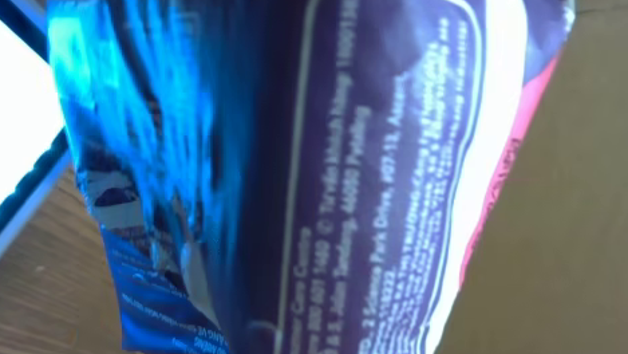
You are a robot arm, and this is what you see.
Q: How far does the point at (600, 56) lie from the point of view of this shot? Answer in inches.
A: 8.0 inches
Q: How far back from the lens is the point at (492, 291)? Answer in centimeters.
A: 45.1 centimeters
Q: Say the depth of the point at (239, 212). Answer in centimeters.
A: 6.5 centimeters
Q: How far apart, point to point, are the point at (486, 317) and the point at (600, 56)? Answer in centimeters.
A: 39.1 centimeters
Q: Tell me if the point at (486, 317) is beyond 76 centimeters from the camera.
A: no
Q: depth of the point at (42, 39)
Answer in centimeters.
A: 14.4 centimeters
